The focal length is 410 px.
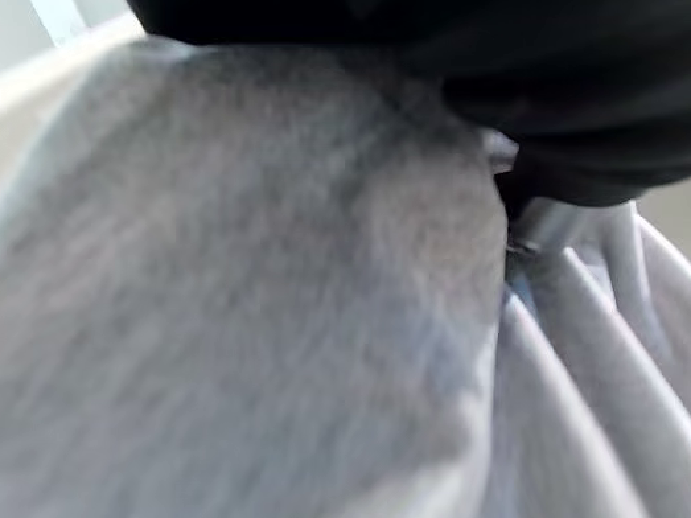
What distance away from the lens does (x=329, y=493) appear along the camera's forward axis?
53 mm

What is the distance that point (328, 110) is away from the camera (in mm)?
66

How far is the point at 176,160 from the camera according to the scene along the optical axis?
0.061 metres

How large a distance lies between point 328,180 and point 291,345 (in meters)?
0.025

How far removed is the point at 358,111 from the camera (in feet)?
0.217

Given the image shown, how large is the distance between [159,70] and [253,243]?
3.0cm

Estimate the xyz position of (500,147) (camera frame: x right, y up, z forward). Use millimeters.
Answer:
(26, 19, 70)

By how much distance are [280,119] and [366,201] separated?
1.9cm

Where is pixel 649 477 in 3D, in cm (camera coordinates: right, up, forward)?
(4.4, -3.2, 5.9)

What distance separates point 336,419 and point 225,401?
0.049ft

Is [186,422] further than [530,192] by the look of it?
No

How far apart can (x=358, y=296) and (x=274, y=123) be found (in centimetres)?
3.0

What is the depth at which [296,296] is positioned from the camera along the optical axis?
2.33 inches

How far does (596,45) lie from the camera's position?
4.3 centimetres

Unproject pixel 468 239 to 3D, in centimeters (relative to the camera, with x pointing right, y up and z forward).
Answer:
(2.0, 0.3, 6.5)

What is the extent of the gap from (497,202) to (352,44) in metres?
0.035

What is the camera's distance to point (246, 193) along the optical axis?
0.062 metres

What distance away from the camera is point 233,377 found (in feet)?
0.180

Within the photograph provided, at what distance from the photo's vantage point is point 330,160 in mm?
64
